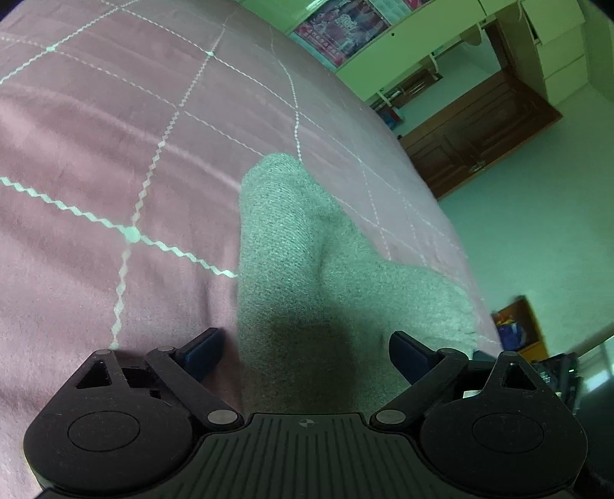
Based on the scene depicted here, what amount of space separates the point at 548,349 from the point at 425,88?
4973 millimetres

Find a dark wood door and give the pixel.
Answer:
(479, 130)

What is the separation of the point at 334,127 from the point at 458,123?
2591mm

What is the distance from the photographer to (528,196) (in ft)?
5.857

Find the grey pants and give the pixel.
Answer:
(307, 268)

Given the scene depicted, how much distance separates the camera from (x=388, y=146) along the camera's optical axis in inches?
33.42

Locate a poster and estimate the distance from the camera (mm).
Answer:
(341, 27), 1201 mm

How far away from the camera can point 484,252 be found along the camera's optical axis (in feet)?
6.616

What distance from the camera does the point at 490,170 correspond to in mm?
2079

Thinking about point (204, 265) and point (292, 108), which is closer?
point (204, 265)

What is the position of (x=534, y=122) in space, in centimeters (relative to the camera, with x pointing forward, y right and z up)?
(167.0, 196.8, 126.5)

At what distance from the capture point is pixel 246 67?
320mm

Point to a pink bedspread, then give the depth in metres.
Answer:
[114,134], 0.126 metres

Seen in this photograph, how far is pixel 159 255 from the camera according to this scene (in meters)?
0.124

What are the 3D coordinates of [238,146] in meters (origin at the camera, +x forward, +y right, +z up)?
(0.220, -0.058, 0.101)

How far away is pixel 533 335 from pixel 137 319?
2125 mm

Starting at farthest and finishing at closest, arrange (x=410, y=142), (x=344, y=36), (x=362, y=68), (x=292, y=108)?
(x=410, y=142)
(x=362, y=68)
(x=344, y=36)
(x=292, y=108)

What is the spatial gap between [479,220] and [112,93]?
253.6 centimetres

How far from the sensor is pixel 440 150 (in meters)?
2.395

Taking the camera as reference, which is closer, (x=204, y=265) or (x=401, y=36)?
(x=204, y=265)

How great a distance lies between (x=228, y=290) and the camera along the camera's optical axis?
0.148 m
